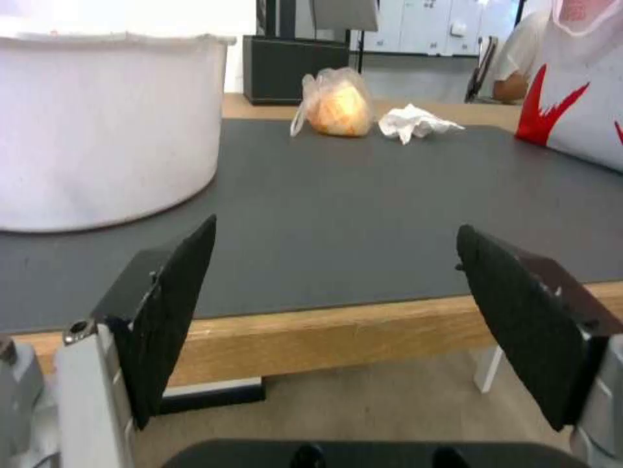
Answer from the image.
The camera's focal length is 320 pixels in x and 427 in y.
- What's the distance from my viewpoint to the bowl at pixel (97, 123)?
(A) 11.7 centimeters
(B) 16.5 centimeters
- B
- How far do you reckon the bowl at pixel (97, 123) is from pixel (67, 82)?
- 1.9 centimeters
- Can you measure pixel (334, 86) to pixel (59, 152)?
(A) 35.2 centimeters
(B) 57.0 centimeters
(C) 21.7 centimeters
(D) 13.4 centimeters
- A
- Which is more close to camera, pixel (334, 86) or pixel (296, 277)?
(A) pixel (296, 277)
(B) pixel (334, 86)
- A
